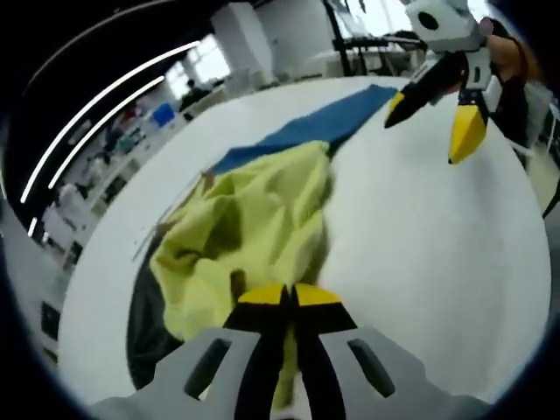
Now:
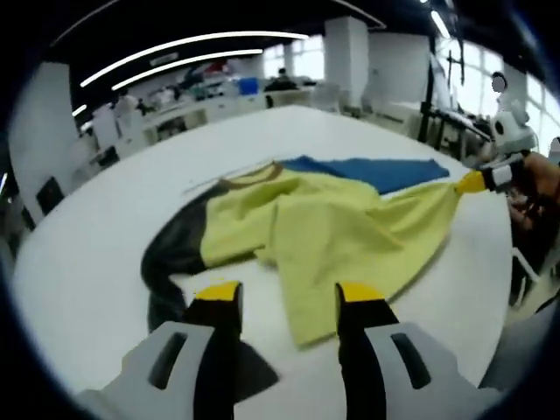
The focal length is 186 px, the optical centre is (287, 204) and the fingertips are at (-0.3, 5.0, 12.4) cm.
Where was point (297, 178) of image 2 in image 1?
[229, 178]
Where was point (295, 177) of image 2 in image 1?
[225, 177]
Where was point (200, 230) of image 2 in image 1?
[159, 299]
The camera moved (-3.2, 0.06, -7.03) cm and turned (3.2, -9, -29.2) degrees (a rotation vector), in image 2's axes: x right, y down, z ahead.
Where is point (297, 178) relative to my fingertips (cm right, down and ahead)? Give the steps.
In image 1: (229, 178)
Lens distortion: small
Without the rotation = (229, 178) rotated by (-3.2, 9, 29.2) degrees = (275, 172)
Disparity in x = 275 - 297 = -22 px
Pixels from centre = 275 - 287 = -12 px
Depth = (focal length * move right - pixels from centre * move ahead) / disparity = (186 * (-3.2) - (-12) * (-7.03)) / (-22) = (-595.2 - 84.36) / (-22) = -679.56 / (-22) = 30.9 cm
Right of the camera = (x - centre x) * depth / focal length = (297 - 287) * 30.9 / 186 = 1.7 cm
Down from the camera = (y - centre y) * depth / focal length = (178 - 204) * 30.9 / 186 = -4.3 cm
Offset = (right, down, depth) - fingertips = (1.7, -4.3, 30.9) - (-0.3, 5.0, 12.4) = (2.0, -9.3, 18.5) cm
Between the fingers? no
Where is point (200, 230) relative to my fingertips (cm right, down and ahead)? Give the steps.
In image 1: (159, 299)
Lens distortion: too large to triangulate
Estimated depth ≈ 24.5 cm
Right of the camera ≈ -12.4 cm
Down from the camera ≈ 3.7 cm
Offset = (right, down, depth) - fingertips = (-12.4, 3.7, 24.5) - (-0.3, 5.0, 12.4) = (-12.1, -1.3, 12.1) cm
Between the fingers? no
